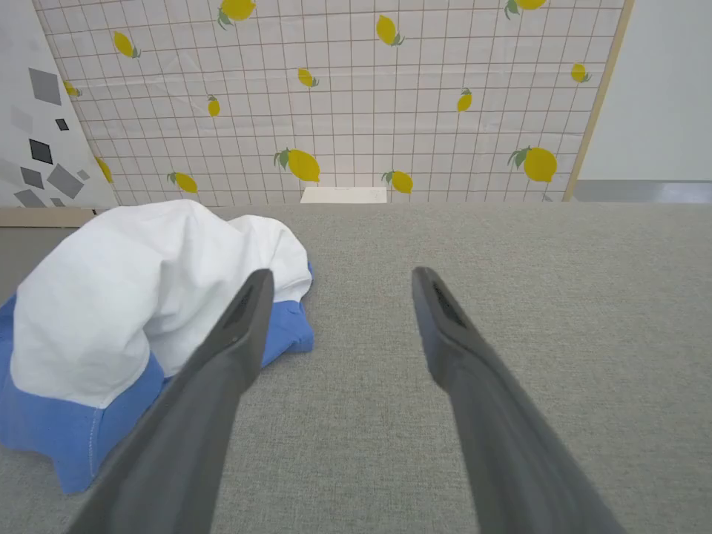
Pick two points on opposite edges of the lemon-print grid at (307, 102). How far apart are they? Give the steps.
Real size ≈ 126.2 cm
Endpoints: (74, 102), (592, 102)
Size in pixels = 592 − 74 = 518 px
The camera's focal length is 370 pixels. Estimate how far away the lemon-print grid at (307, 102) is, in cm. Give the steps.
Distance from the camera = focal length × real size ÷ size in pixels = 370 × 126.2 ÷ 518 = 90.1 cm
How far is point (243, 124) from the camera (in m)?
0.93
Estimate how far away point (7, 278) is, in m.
1.01
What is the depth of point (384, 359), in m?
0.26
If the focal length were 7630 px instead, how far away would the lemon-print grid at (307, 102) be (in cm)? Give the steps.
Distance from the camera = focal length × real size ÷ size in pixels = 7630 × 126.2 ÷ 518 = 1858.9 cm
